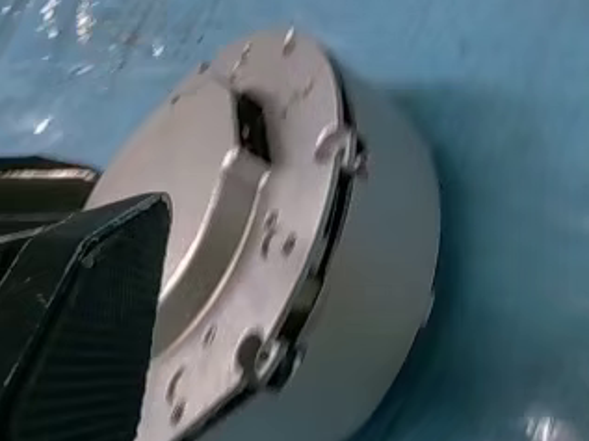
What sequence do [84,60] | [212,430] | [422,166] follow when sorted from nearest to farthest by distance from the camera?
[212,430]
[422,166]
[84,60]

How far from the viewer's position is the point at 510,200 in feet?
0.45

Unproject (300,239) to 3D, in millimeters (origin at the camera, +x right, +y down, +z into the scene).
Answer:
(1, 3, 118)

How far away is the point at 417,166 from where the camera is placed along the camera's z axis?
0.14 meters

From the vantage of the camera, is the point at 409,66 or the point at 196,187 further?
the point at 409,66

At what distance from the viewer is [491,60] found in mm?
155

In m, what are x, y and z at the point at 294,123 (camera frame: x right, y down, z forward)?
(0.000, -0.018, 0.133)

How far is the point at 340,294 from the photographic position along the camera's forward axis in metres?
0.12

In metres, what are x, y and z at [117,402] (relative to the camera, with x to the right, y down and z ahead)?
(-0.019, 0.020, 0.083)

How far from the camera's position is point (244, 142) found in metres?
0.13

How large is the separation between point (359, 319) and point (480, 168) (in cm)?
4.4

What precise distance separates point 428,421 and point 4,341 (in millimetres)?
87

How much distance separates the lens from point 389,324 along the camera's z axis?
129 millimetres

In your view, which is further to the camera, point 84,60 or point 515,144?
point 84,60

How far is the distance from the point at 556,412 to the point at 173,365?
0.206 ft

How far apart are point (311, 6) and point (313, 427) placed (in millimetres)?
128

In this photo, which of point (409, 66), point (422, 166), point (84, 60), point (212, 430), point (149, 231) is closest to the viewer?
point (149, 231)

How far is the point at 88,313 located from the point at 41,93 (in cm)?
29.6

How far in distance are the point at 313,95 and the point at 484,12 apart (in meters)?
0.06

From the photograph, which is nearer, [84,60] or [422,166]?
[422,166]

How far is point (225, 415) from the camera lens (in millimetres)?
118

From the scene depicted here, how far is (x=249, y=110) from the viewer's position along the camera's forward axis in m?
0.14

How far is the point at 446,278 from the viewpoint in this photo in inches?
5.61
